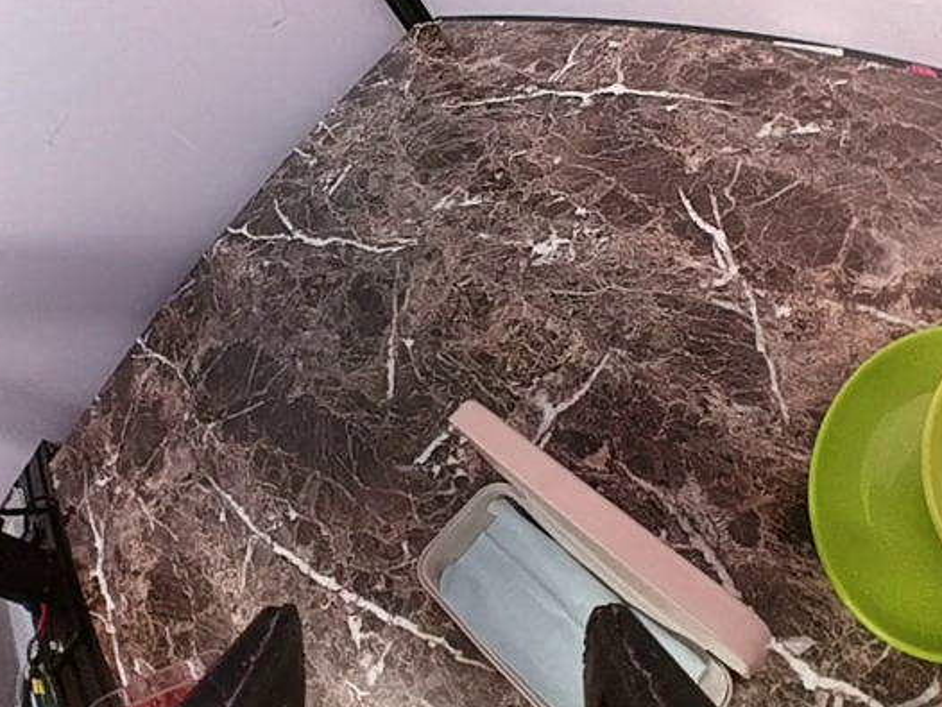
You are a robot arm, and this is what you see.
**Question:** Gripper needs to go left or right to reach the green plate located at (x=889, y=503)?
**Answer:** Right

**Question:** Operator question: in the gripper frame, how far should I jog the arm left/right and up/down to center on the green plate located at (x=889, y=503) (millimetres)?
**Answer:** Right by 194 mm / down by 74 mm

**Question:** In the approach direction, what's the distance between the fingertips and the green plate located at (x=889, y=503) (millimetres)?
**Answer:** 95 mm

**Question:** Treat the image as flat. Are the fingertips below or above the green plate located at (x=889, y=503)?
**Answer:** Below

